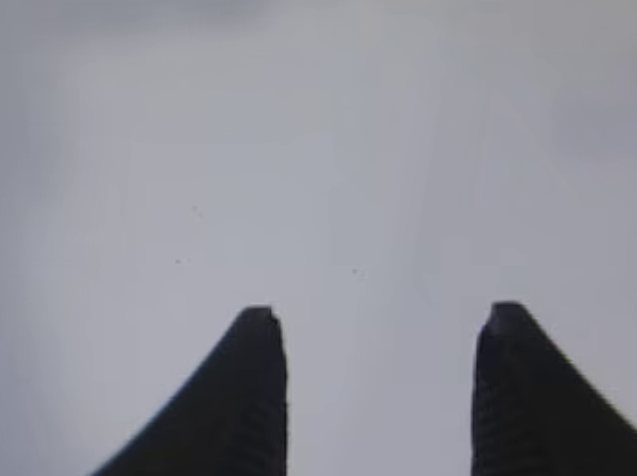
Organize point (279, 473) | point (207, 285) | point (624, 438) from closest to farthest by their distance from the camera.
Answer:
point (624, 438)
point (279, 473)
point (207, 285)

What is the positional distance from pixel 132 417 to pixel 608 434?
0.756 ft

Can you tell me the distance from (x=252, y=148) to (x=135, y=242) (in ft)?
0.15

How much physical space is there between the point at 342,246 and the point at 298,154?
0.03 m

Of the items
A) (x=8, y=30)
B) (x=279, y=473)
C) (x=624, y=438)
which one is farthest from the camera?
(x=8, y=30)

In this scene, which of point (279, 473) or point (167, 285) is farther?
point (167, 285)

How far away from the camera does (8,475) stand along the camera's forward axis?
293 millimetres

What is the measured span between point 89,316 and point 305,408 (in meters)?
0.07

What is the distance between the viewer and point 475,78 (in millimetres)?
298

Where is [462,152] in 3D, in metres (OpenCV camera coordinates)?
(0.049, -0.029, 0.302)

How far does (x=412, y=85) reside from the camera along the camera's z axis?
295 mm

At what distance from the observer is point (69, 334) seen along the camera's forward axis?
289 millimetres

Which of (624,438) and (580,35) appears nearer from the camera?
(624,438)

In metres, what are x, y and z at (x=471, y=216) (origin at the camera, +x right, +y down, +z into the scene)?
(0.052, -0.007, 0.306)

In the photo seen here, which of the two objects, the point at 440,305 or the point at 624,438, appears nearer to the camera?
the point at 624,438

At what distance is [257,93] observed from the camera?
286 mm

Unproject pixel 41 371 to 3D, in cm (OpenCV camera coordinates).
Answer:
(-8.3, 4.0, 29.0)

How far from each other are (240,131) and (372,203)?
4.9 cm

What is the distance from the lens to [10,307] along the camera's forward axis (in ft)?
0.93

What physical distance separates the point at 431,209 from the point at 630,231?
0.07 m

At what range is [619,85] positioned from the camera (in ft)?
1.01

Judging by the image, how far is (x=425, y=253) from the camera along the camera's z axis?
30.6 cm

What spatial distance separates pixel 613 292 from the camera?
32.1 centimetres
